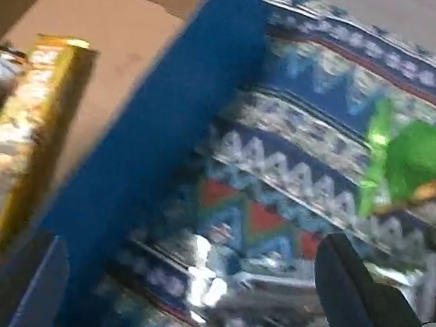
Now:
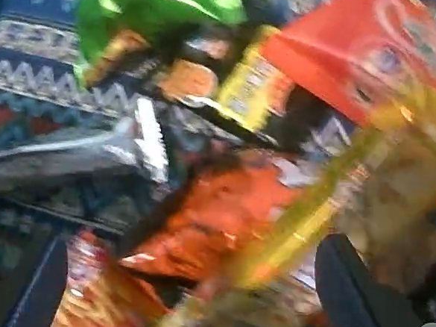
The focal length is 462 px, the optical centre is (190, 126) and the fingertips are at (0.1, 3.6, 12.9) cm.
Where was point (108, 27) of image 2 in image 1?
[432, 177]
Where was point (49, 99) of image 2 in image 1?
[324, 215]
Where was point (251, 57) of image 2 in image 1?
out of view
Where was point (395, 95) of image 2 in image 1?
out of view
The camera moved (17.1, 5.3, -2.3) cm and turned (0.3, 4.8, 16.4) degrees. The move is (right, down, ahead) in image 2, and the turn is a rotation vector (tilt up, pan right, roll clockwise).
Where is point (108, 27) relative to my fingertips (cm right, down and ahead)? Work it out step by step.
In image 1: (432, 177)
Lens distortion: too large to triangulate
Depth by eye ~ 27.1 cm
Right of the camera = (x - centre x) * depth / focal length = (108 - 190) * 27.1 / 462 = -4.8 cm
Down from the camera = (y - centre y) * depth / focal length = (27 - 126) * 27.1 / 462 = -5.8 cm
From the fingertips = (right, down, depth) - fingertips = (-4.8, -5.8, 27.1) - (0.1, 3.6, 12.9) = (-4.9, -9.4, 14.2) cm
Between the fingers? no
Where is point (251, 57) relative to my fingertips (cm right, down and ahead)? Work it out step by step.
In image 1: out of view, so can't triangulate
Depth by eye ~ 26.6 cm
Right of the camera = (x - centre x) * depth / focal length = (251 - 190) * 26.6 / 462 = 3.5 cm
Down from the camera = (y - centre y) * depth / focal length = (57 - 126) * 26.6 / 462 = -4.0 cm
From the fingertips = (right, down, depth) - fingertips = (3.5, -4.0, 26.6) - (0.1, 3.6, 12.9) = (3.4, -7.6, 13.7) cm
Between the fingers? no
